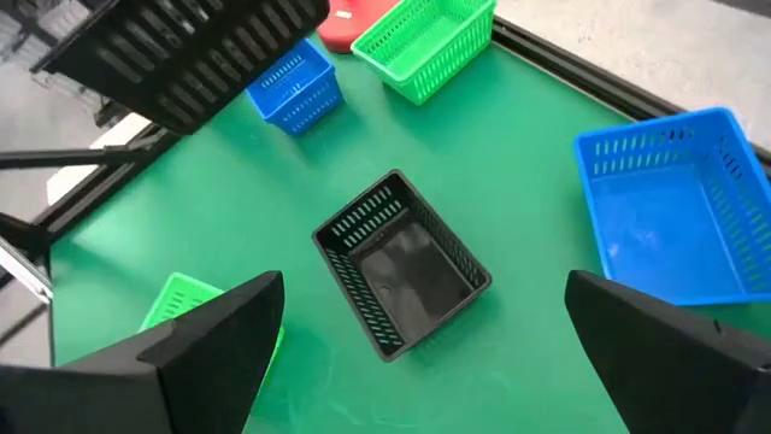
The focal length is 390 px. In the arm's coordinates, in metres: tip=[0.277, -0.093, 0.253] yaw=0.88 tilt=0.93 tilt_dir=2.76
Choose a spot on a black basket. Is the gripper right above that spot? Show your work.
Black basket: pixel (405, 269)
Where the gripper would land: (519, 385)
Offset right in the picture ≈ -0.094 m
Offset up in the picture ≈ 0.112 m
Picture right, in the arm's axes = (cos(yaw), sin(yaw)) = (cos(0.88), sin(0.88)) = (0.637, 0.771)
Picture up, in the arm's axes = (-sin(yaw), cos(yaw)) = (-0.771, 0.637)
Move = offset right * picture right + offset up * picture up = -0.094 * (0.637, 0.771) + 0.112 * (-0.771, 0.637) = (-0.146, -0.001) m
Target = tip + move = (0.277, -0.093) + (-0.146, -0.001) = (0.131, -0.094) m
Distance to move = sqrt((-0.146)^2 + (-0.001)^2) = 0.146 m
Lined up (within 0.02 m)? 0.146 >= 0.02, so no
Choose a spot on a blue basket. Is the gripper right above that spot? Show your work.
Blue basket: pixel (678, 192)
Where the gripper would land: (519, 385)
Offset right in the picture ≈ 0.158 m
Offset up in the picture ≈ 0.149 m
Picture right, in the arm's axes = (cos(yaw), sin(yaw)) = (cos(0.88), sin(0.88)) = (0.637, 0.771)
Picture up, in the arm's axes = (-sin(yaw), cos(yaw)) = (-0.771, 0.637)
Move = offset right * picture right + offset up * picture up = 0.158 * (0.637, 0.771) + 0.149 * (-0.771, 0.637) = (-0.014, 0.217) m
Target = tip + move = (0.277, -0.093) + (-0.014, 0.217) = (0.263, 0.124) m
Distance to move = sqrt((-0.014)^2 + 0.217^2) = 0.217 m
Lined up (within 0.02 m)? 0.217 >= 0.02, so no
